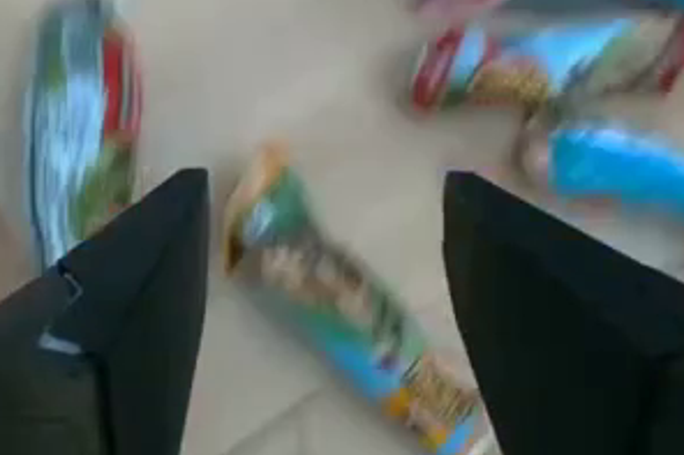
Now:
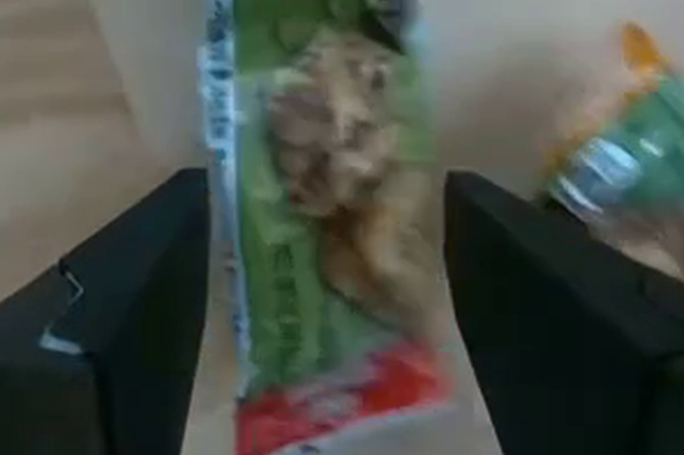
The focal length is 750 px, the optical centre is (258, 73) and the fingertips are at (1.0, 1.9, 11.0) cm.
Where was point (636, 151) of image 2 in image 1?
[276, 211]
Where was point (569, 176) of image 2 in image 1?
[245, 229]
